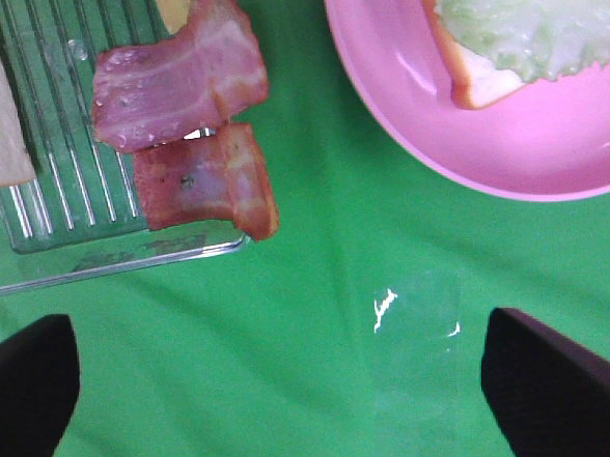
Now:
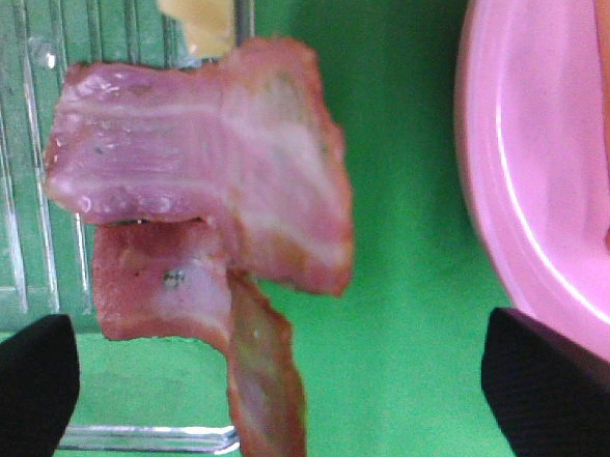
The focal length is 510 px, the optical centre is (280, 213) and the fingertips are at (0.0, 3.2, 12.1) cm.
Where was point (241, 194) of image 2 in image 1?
[213, 78]
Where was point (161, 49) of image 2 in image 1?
[151, 33]
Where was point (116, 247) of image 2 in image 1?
[146, 163]
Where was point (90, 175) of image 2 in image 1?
[122, 121]
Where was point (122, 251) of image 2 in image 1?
[151, 166]
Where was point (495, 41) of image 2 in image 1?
out of view
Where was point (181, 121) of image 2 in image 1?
[172, 73]
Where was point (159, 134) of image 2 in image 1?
[160, 84]
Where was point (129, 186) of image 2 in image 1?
[147, 122]
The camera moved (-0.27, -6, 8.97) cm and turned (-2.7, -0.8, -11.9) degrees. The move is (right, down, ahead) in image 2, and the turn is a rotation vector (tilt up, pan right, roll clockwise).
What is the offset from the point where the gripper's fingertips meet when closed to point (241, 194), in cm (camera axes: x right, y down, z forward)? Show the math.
In image 1: (213, 78)
Lens distortion: small
Without the rotation = (213, 78) rotated by (2.7, 0.8, 11.9) degrees = (251, 42)
Parallax in y = 42 − 194 = -152 px
Pixels from centre = 42 − 213 = -171 px
Depth = (focal length × move down − pixels from centre × move ahead) ÷ parallax = (510 × (-6) − (-171) × 8.97) ÷ (-152) = (-3060 − (-1533.87)) ÷ (-152) = -1526.13 ÷ (-152) = 10.0 cm
Right of the camera = (x − centre x) × depth ÷ focal length = (241 − 280) × 10.0 ÷ 510 = -0.8 cm
Down from the camera = (y − centre y) × depth ÷ focal length = (194 − 213) × 10.0 ÷ 510 = -0.4 cm
Offset = (right, down, depth) − fingertips = (-0.8, -0.4, 10.0) − (0.0, 3.2, 12.1) = (-0.8, -3.6, -2.1) cm
Between the fingers? no
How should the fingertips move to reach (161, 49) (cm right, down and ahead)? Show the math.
In image 1: (151, 33)
Lens distortion: small
Without the rotation = (151, 33) rotated by (2.7, 0.8, 11.9) degrees = (199, -16)
Parallax in y = -16 − 49 = -65 px
Pixels from centre = -16 − 213 = -229 px
Depth = (focal length × move down − pixels from centre × move ahead) ÷ parallax = (510 × (-6) − (-229) × 8.97) ÷ (-65) = (-3060 − (-2054.13)) ÷ (-65) = -1005.87 ÷ (-65) = 15.5 cm
Right of the camera = (x − centre x) × depth ÷ focal length = (161 − 280) × 15.5 ÷ 510 = -3.6 cm
Down from the camera = (y − centre y) × depth ÷ focal length = (49 − 213) × 15.5 ÷ 510 = -5.0 cm
Offset = (right, down, depth) − fingertips = (-3.6, -5.0, 15.5) − (0.0, 3.2, 12.1) = (-3.6, -8.2, 3.4) cm
Between the fingers? no
